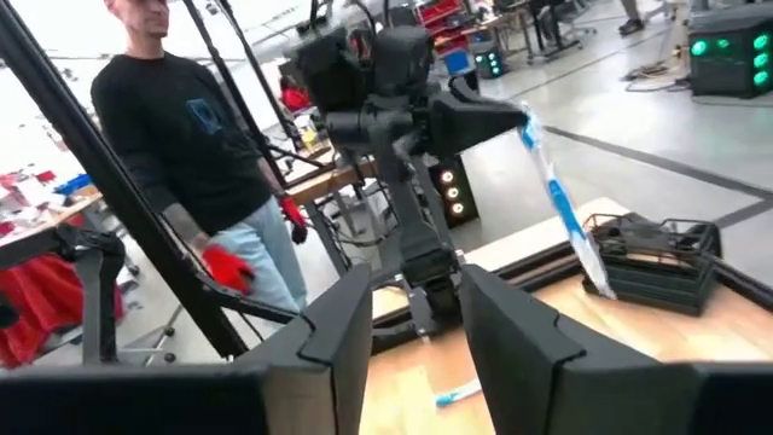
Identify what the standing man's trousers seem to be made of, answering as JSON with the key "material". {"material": "denim"}
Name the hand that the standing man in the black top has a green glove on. Neither; his gloves are red.
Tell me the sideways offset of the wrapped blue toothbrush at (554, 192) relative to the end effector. 13.2 centimetres to the right
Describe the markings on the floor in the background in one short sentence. The grey floor is crossed by dark straight lines.
